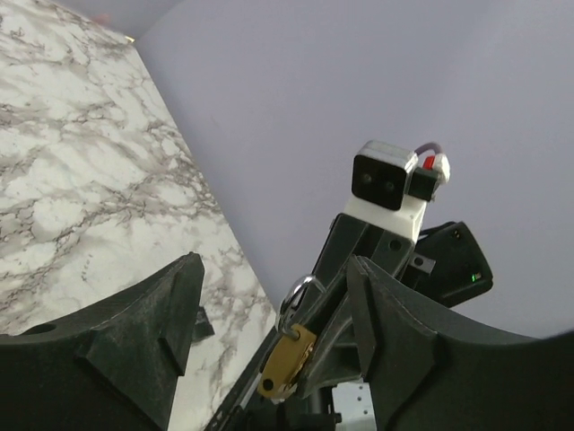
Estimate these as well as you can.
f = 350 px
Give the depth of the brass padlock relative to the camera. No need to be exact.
0.17 meters
